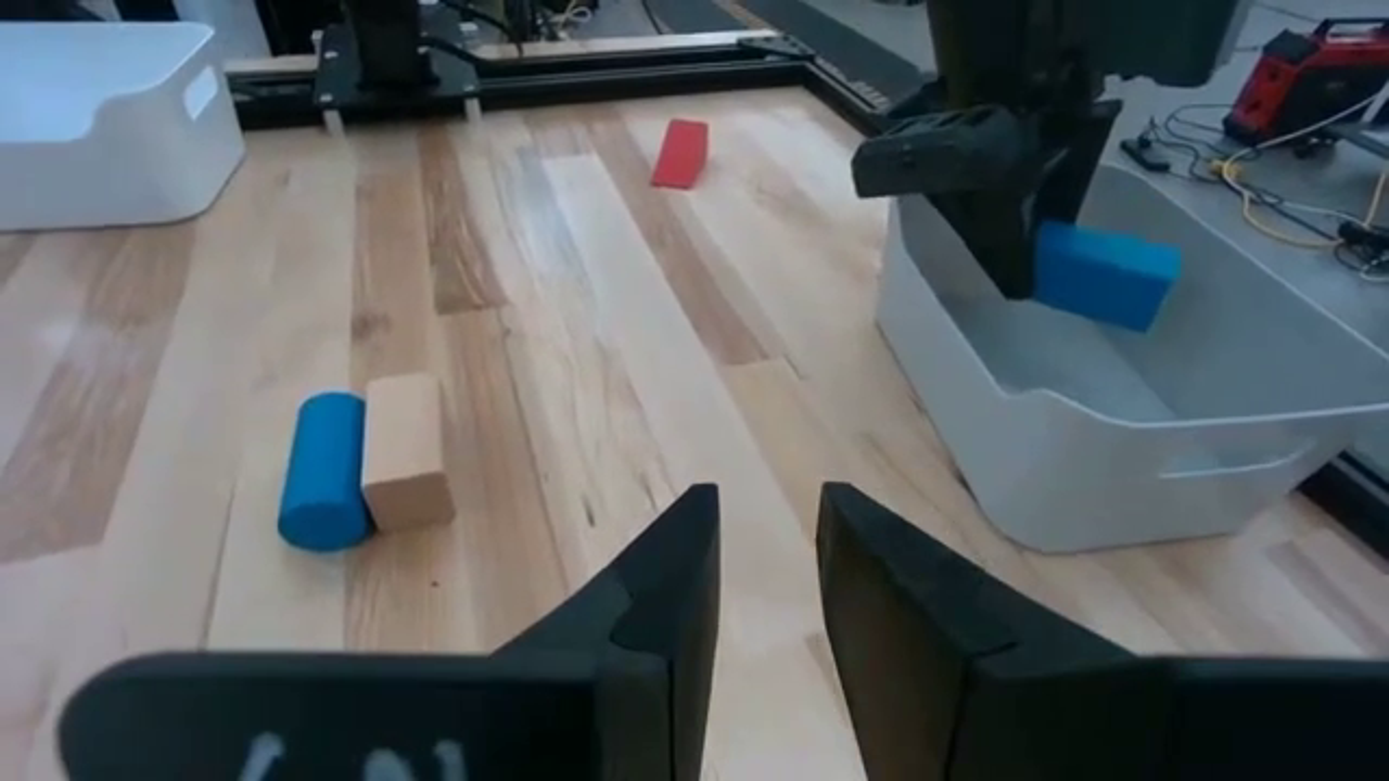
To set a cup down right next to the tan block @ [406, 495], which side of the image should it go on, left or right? left
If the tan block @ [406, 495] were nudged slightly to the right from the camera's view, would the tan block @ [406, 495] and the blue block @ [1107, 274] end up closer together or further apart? closer together
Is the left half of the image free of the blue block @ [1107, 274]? yes
